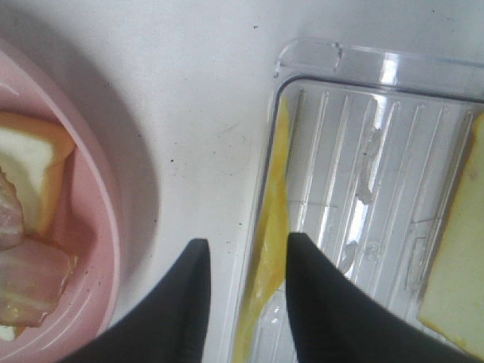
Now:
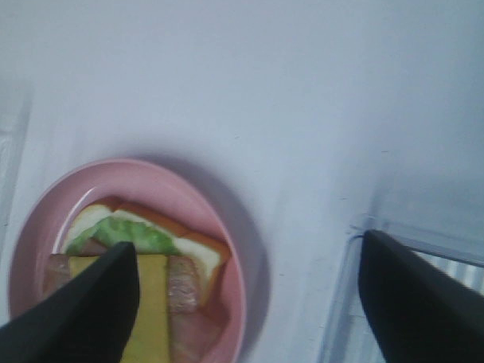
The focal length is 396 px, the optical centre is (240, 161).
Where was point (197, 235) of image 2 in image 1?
[5, 113]
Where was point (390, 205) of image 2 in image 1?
[337, 26]
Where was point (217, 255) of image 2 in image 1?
[48, 145]
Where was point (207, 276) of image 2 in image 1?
[34, 183]
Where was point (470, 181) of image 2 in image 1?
out of view
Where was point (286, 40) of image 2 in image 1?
out of view
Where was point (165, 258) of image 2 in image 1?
out of view
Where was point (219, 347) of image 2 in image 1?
[86, 279]
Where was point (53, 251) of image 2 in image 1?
out of view
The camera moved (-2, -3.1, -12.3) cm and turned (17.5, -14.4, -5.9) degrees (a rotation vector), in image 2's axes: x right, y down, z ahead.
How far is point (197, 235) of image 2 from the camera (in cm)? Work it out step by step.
Match in image 1: (5, 113)
Lens distortion: small
With the camera's turn undone = (5, 113) rotated by (-17.5, 14.4, 5.9) degrees = (124, 217)
Parallax in x = 124 - 197 = -73 px
Pixels from centre = 124 - 240 = -116 px
Depth = (focal length * move right - pixels from centre * move ahead) / parallax = (396 * (-2) - (-116) * (-12.3)) / (-73) = (-792 - 1426.8) / (-73) = -2218.8 / (-73) = 30.4 cm
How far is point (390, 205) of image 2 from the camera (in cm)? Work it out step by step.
Match in image 1: (337, 26)
Lens distortion: small
With the camera's turn undone = (337, 26) rotated by (-17.5, 14.4, 5.9) degrees = (452, 162)
Parallax in x = 452 - 390 = 62 px
Pixels from centre = 452 - 240 = 212 px
Depth = (focal length * move right - pixels from centre * move ahead) / parallax = (396 * (-2) - 212 * (-12.3)) / 62 = (-792 - (-2607.6)) / 62 = 1815.6 / 62 = 29.3 cm
